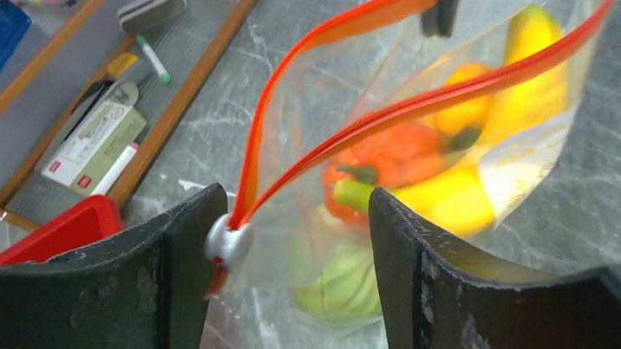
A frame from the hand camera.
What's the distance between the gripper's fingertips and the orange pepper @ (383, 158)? The orange pepper @ (383, 158) is located 71 mm from the end effector's fingertips.
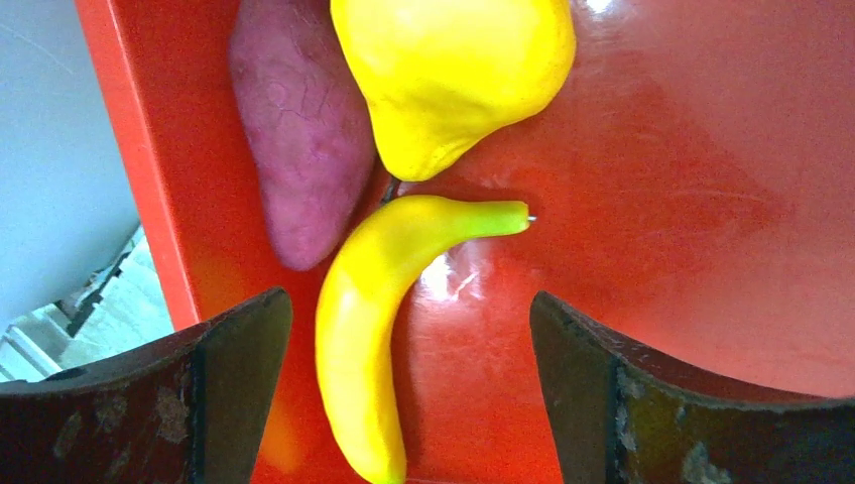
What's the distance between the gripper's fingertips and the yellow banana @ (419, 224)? The yellow banana @ (419, 224) is located 33 mm from the end effector's fingertips.
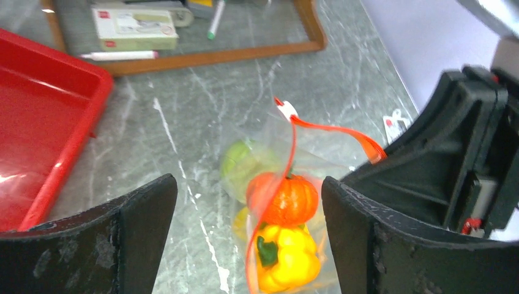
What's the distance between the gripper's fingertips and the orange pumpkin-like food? The orange pumpkin-like food is located 136 mm from the end effector's fingertips.
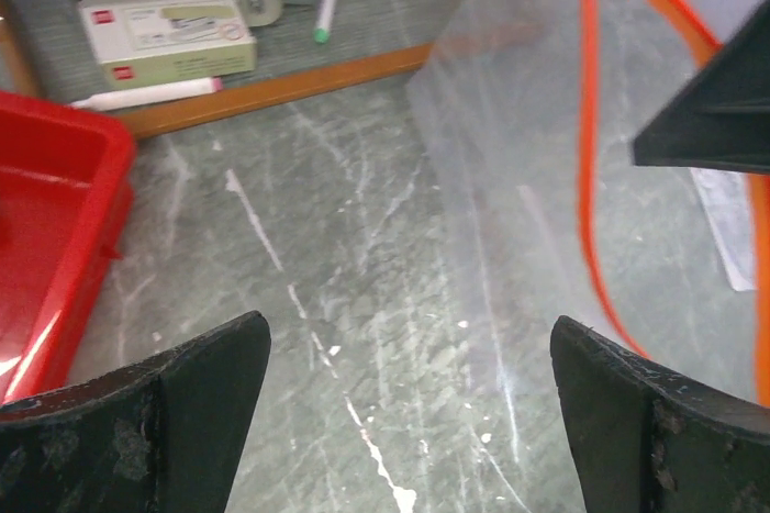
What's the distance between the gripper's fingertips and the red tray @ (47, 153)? The red tray is located 325 mm from the end effector's fingertips.
